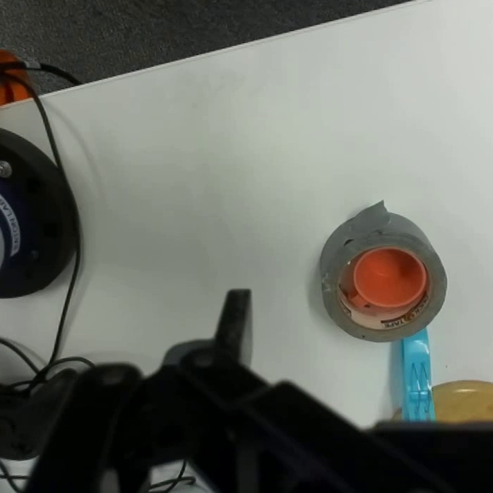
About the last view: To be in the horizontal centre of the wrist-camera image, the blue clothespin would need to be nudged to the left.
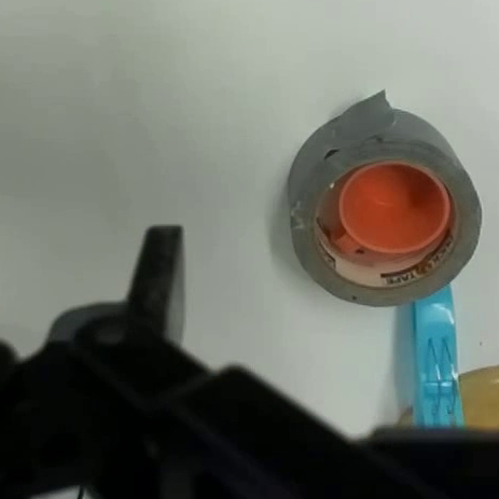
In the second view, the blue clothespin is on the right.
